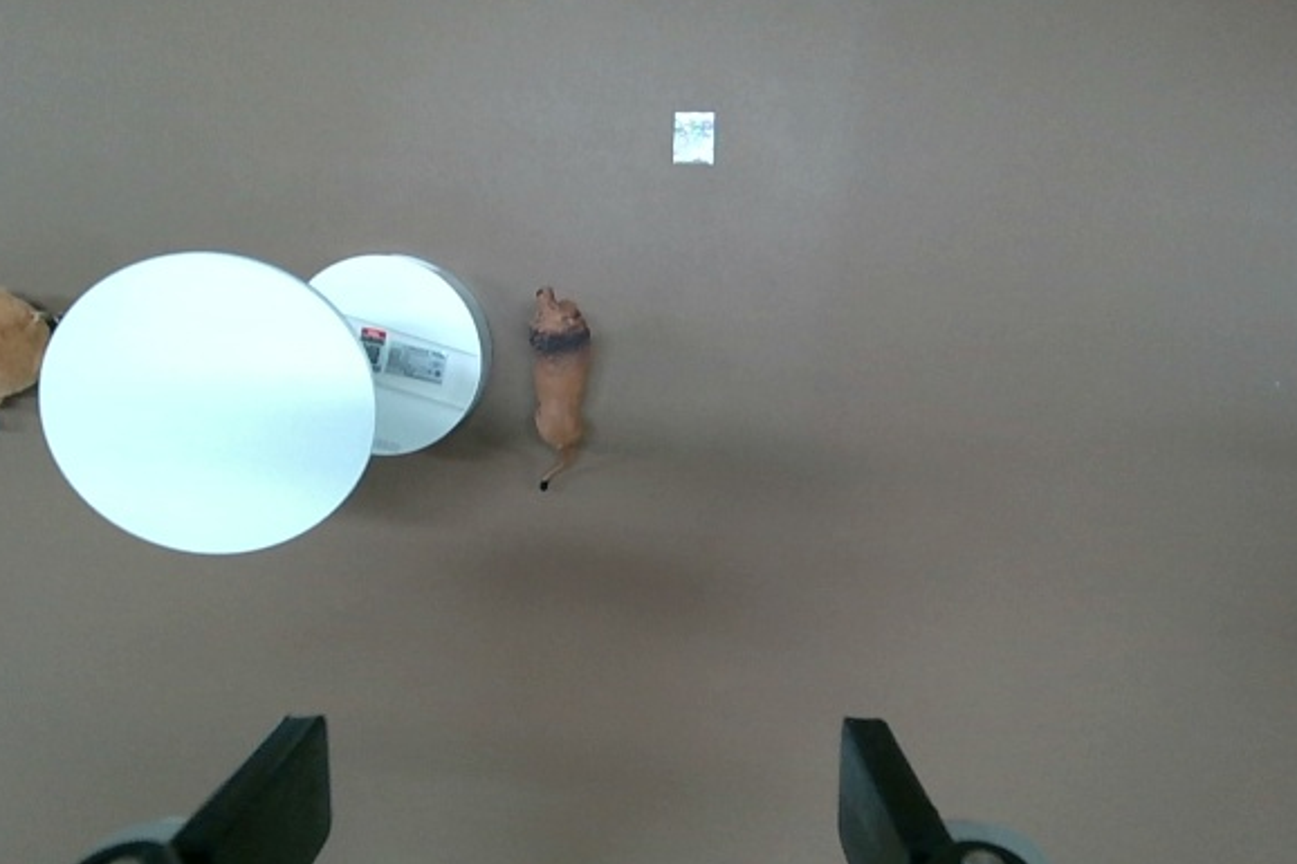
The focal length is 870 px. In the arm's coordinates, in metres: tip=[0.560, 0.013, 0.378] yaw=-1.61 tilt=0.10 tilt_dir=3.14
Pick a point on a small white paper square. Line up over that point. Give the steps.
Small white paper square: at (692, 124)
Where the gripper would land: (623, 391)
Gap right in the picture ≈ 0.045 m
Gap up in the picture ≈ 0.159 m
Picture right, in the arm's axes = (cos(yaw), sin(yaw)) = (cos(-1.61), sin(-1.61)) = (-0.039, -0.999)
Picture up, in the arm's axes = (-sin(yaw), cos(yaw)) = (0.999, -0.039)
Move = gap right × picture right + gap up × picture up = 0.045 × (-0.039, -0.999) + 0.159 × (0.999, -0.039) = (0.157, -0.051) m
Target = tip + move = (0.560, 0.013) + (0.157, -0.051) = (0.717, -0.038) m
Distance to move = √(0.157² + (-0.051)²) = 0.165 m
Lined up to begin with (within 0.02 m)? 0.165 ≥ 0.02, so no
